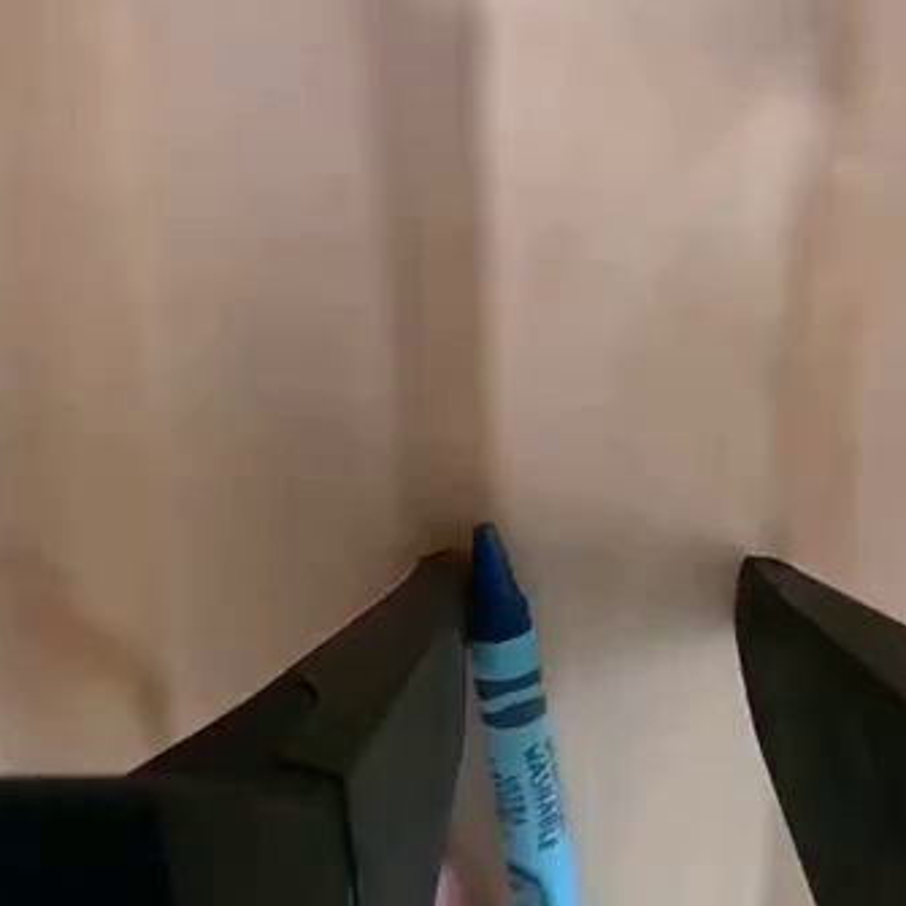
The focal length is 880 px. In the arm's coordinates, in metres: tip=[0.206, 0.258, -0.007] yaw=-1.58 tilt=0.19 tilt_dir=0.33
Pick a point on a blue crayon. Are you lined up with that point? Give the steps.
Blue crayon: pixel (504, 693)
Spot straight below the gripper: (617, 585)
Gap right in the image: about -0.014 m
Gap up in the image: about -0.011 m
Image right, in the arm's axes = (cos(yaw), sin(yaw)) = (cos(-1.58), sin(-1.58)) = (-0.009, -1.000)
Image up, in the arm's axes = (-sin(yaw), cos(yaw)) = (1.000, -0.009)
Move = gap right * image right + gap up * image up = -0.014 * (-0.009, -1.000) + (-0.011) * (1.000, -0.009) = (-0.011, 0.014) m
New position = tip + move = (0.206, 0.258) + (-0.011, 0.014) = (0.195, 0.272) m
Distance to move = sqrt((-0.011)^2 + 0.014^2) = 0.018 m
Lined up (within 0.02 m)? 0.018 < 0.02, so yes
